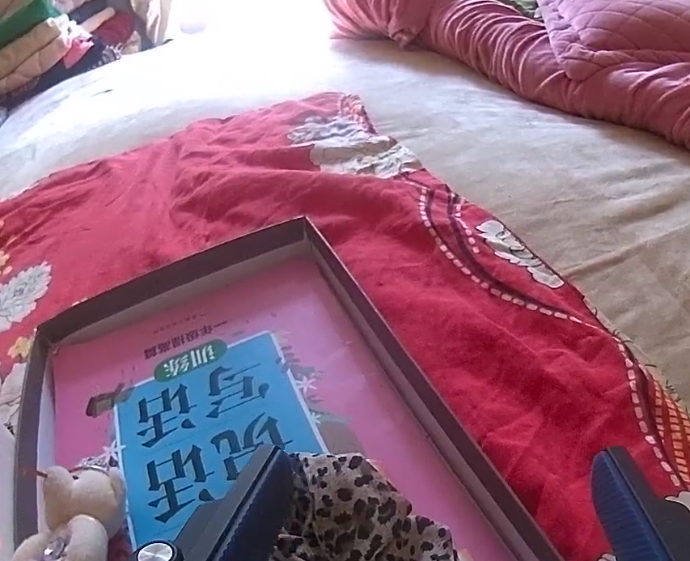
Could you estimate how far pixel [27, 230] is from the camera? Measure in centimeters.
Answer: 54.1 cm.
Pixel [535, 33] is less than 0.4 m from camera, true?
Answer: no
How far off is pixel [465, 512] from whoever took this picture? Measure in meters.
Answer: I'd estimate 0.201 m.
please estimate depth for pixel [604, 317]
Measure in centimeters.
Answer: Its depth is about 27.2 cm.
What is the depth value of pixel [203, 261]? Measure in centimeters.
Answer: Depth: 35.2 cm.
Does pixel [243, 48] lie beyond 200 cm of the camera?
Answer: no
